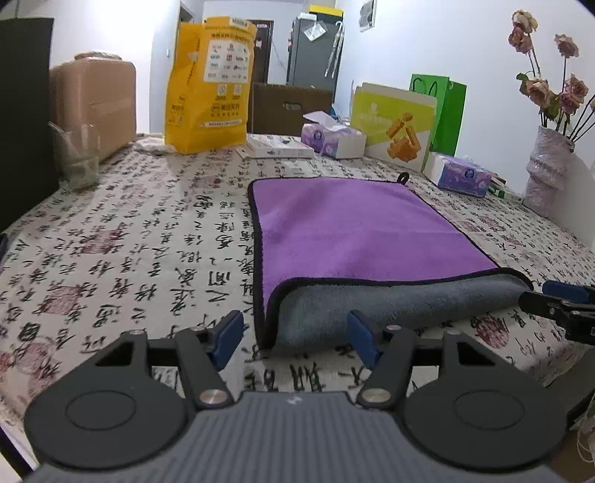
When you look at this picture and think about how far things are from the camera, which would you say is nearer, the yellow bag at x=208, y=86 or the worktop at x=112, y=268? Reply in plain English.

The nearer to the camera, of the yellow bag at x=208, y=86 and the worktop at x=112, y=268, is the worktop.

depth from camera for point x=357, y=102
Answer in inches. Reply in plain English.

In camera coordinates, point x=357, y=102 has a depth of 24.7 inches.

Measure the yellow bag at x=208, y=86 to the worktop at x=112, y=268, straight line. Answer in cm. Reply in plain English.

From the yellow bag at x=208, y=86 to the worktop at x=112, y=268 it is 43.0 centimetres.

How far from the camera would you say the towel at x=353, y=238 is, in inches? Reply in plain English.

From where the picture was taken, the towel at x=353, y=238 is about 11.5 inches away.

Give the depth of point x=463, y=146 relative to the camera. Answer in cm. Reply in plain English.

From the viewpoint of this photo, point x=463, y=146 is 99.5 centimetres away.

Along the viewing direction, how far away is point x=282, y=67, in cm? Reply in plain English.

Along the camera's viewing axis, point x=282, y=67 is 398.1 centimetres out.

